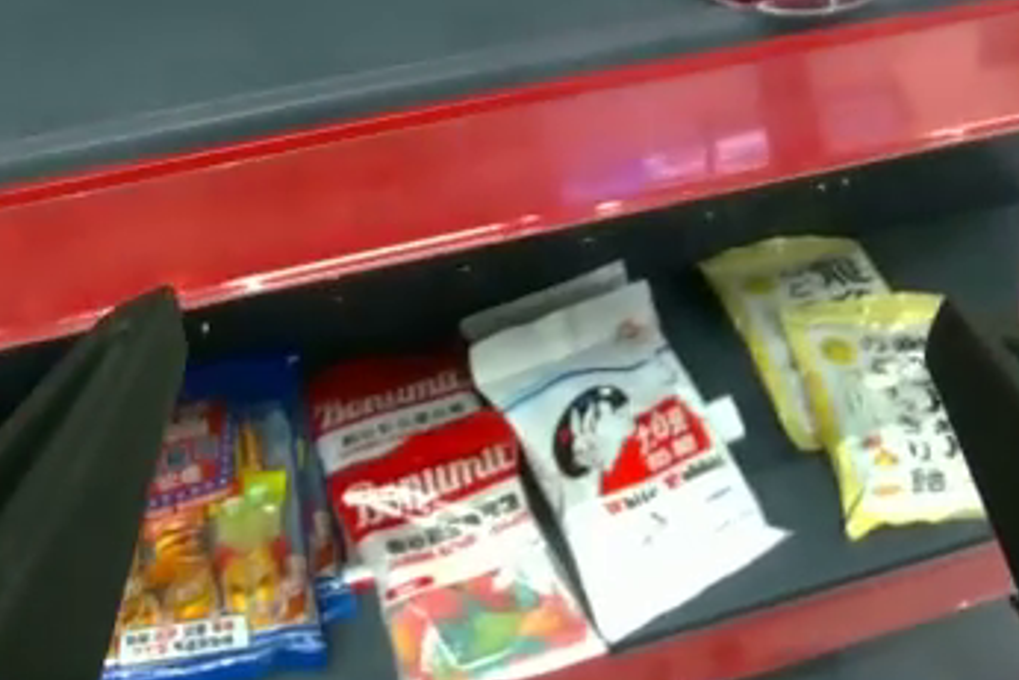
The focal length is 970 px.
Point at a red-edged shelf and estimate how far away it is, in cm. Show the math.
Position in the image: (431, 148)
Opposite edges: (474, 100), (503, 239)
Apparent size = sqrt((503 - 474)^2 + (239 - 100)^2) = 142 px
Physical size ≈ 3.8 cm
Distance from the camera = focal length * physical size / apparent size = 970 * 3.8 / 142 = 26.0 cm
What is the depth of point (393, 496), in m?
0.620
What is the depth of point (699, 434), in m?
0.643
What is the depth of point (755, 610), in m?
0.608
